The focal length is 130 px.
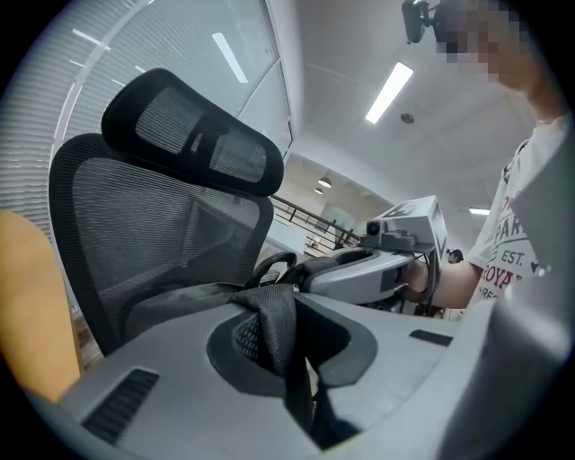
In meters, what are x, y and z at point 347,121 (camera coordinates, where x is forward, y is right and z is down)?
(2.241, 1.229, -2.198)

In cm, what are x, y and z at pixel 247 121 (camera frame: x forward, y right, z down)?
(107.5, -38.4, -102.1)

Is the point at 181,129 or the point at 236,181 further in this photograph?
the point at 236,181

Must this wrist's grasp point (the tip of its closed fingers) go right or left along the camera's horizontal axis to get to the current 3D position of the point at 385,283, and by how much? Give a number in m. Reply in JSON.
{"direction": "right", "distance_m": 0.077}

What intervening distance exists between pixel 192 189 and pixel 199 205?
40 millimetres

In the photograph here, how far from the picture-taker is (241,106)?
34.83 inches

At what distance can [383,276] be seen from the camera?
9.6 centimetres

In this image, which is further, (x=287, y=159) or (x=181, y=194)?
(x=287, y=159)

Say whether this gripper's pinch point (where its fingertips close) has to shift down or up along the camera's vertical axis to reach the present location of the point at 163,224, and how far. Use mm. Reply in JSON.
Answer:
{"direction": "up", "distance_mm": 61}

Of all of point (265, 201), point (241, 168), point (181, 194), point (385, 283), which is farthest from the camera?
point (265, 201)

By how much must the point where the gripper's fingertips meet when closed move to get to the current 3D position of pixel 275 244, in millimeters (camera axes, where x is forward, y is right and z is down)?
(772, -89, 57)

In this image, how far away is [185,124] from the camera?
16.7cm

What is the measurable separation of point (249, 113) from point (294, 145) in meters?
1.928

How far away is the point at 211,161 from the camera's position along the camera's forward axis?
24.3 cm

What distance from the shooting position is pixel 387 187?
105.07 inches

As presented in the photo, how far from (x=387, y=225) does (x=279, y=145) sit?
2.580 meters

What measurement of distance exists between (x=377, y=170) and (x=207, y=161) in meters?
3.463

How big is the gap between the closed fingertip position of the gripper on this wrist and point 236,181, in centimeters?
27.6

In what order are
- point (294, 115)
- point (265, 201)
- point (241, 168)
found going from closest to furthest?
point (241, 168), point (265, 201), point (294, 115)

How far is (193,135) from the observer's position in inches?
7.57

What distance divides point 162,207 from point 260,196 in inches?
8.83

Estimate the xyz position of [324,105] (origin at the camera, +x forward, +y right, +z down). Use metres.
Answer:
(2.029, 0.713, -2.358)

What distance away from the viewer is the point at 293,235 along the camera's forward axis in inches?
46.05

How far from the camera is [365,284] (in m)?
0.095

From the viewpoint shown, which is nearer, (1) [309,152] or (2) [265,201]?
(2) [265,201]

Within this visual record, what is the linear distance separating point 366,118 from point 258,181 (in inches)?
94.43

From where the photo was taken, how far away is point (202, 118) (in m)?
0.191
